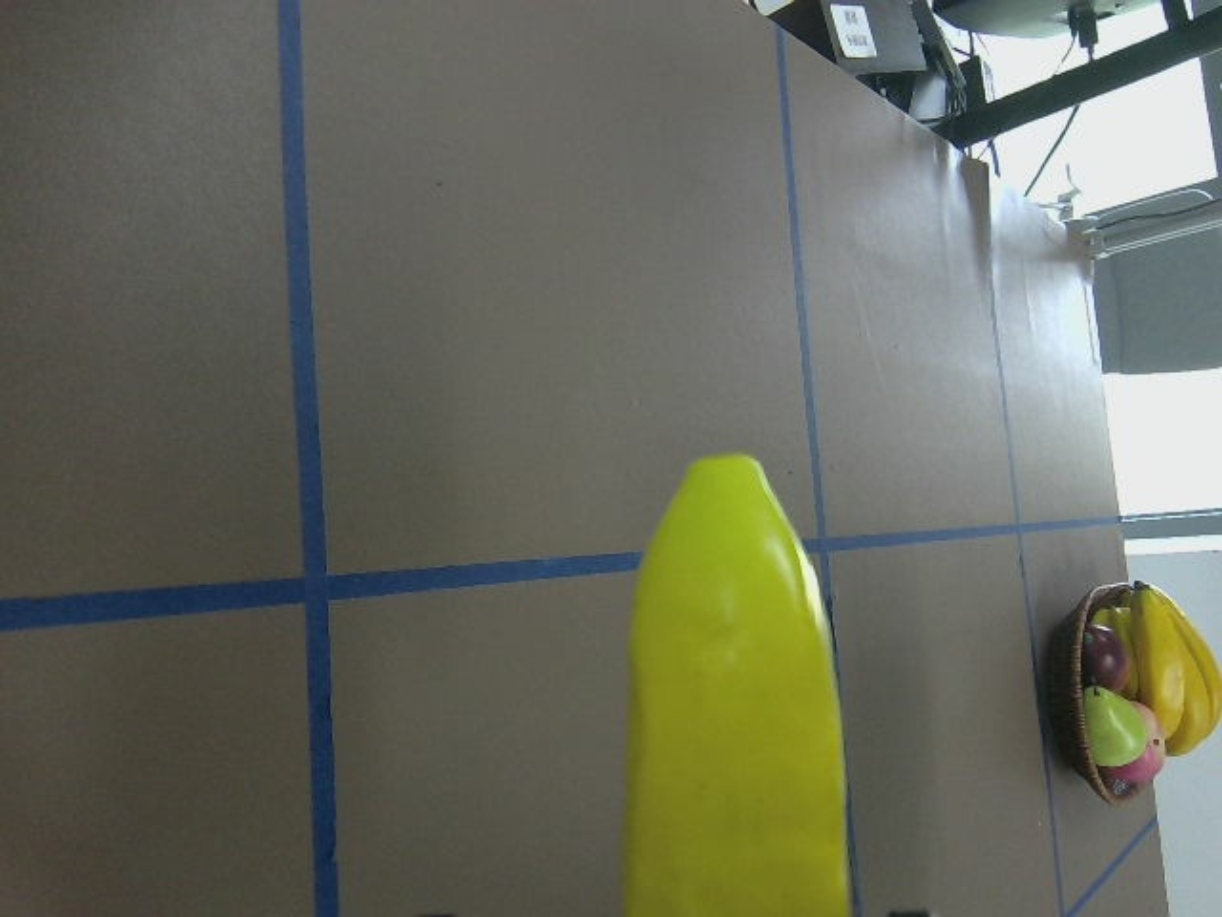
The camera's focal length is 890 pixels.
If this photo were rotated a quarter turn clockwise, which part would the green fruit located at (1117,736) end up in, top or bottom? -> bottom
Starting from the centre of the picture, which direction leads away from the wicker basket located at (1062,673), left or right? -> left
